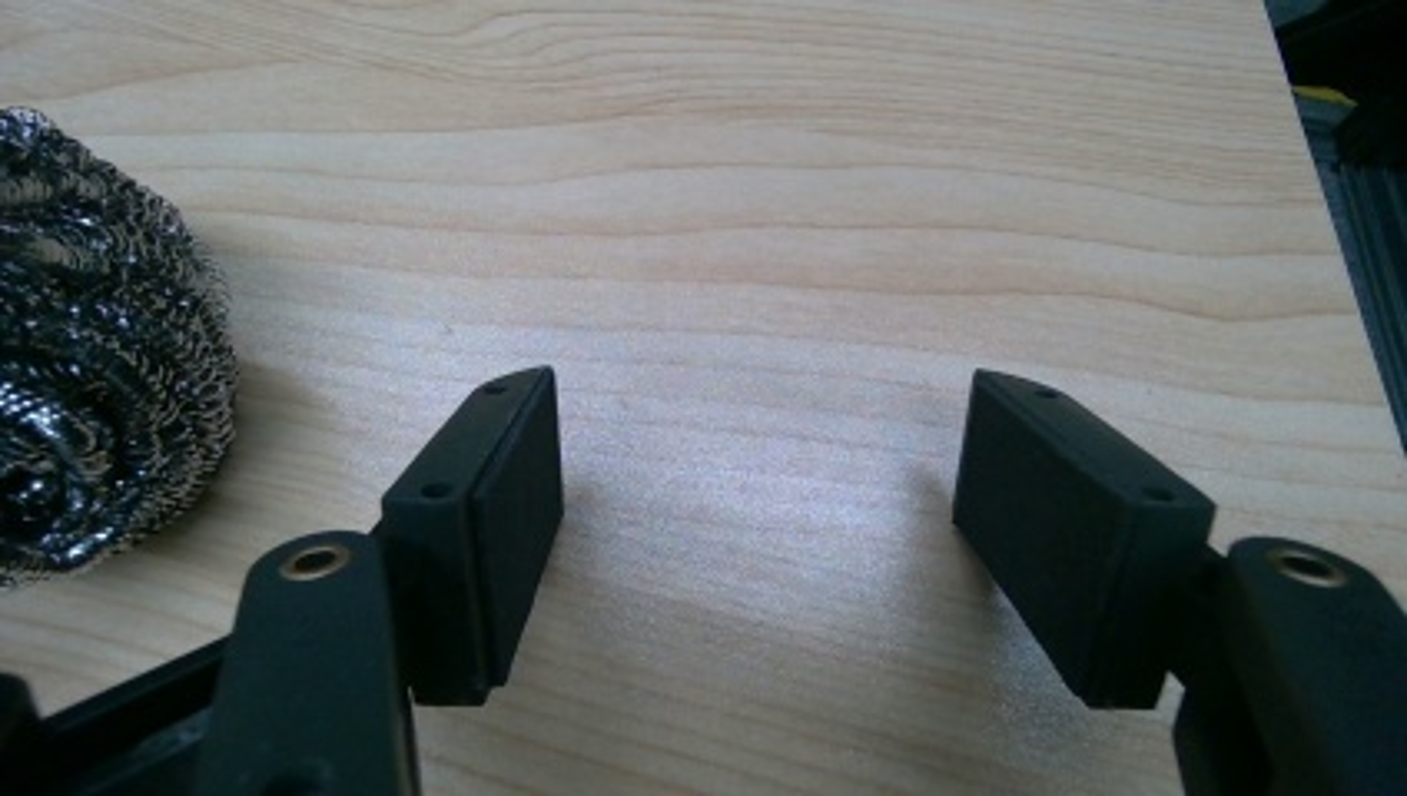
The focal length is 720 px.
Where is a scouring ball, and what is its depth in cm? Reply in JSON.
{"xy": [91, 333], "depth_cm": 8.3}
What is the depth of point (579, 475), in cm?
11.4
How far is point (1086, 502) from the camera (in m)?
0.070
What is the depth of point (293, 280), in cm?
13.1
